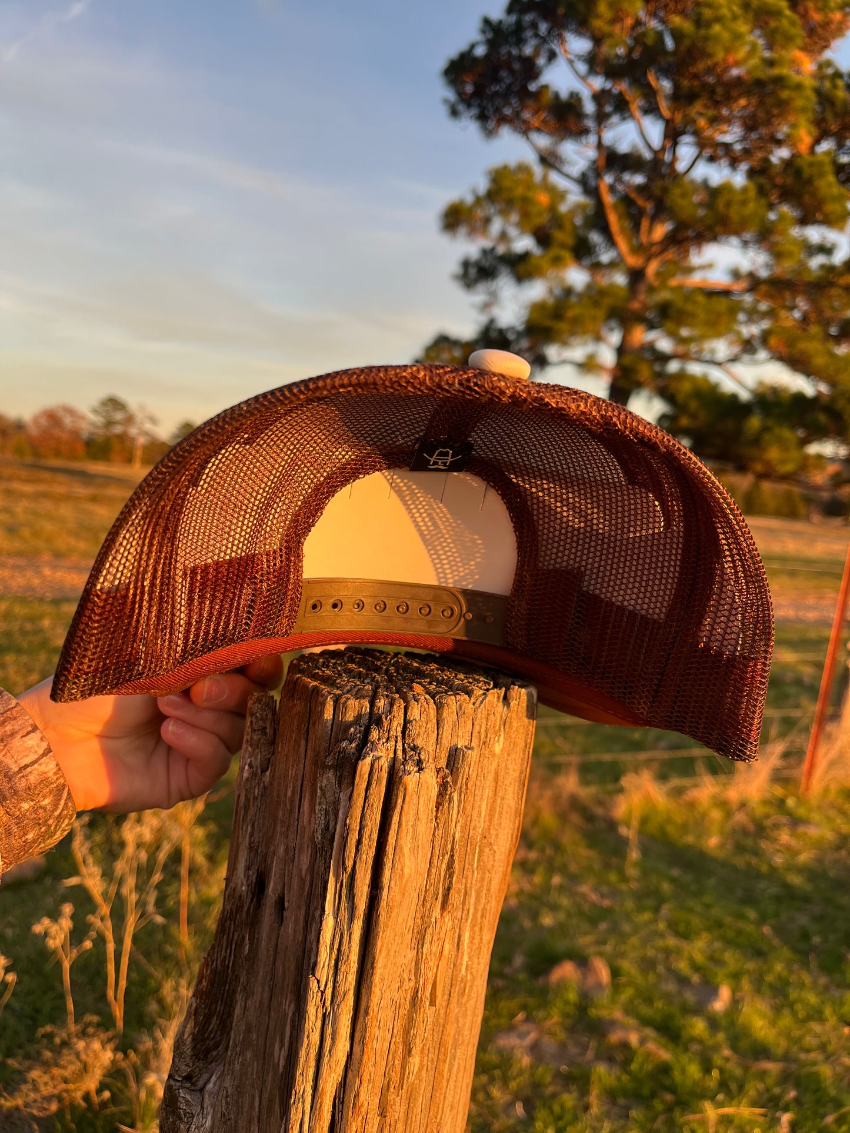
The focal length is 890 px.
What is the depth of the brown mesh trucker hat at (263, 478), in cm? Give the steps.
Edges: (90, 568), (774, 627)
Actual span ≈ 25.1 cm
Apparent span = √((774 − 90)² + (627 − 568)²) = 687 px
Depth = focal length × actual span ÷ apparent span = 890 × 25.1 ÷ 687 = 32.5 cm
